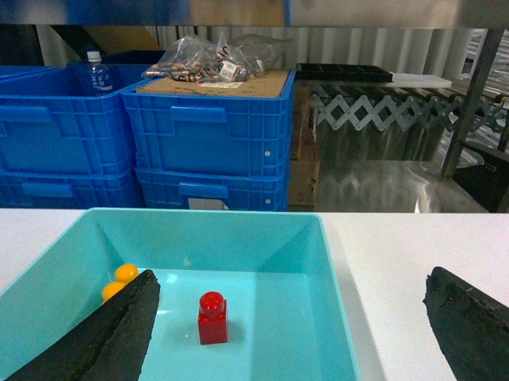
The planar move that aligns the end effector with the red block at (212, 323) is 6.1 cm to the left and 22.0 cm down.
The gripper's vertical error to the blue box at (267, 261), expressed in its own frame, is 23.5 cm down.
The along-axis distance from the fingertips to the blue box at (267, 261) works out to 27.2 cm.
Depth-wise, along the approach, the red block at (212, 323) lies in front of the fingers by 15.4 cm.
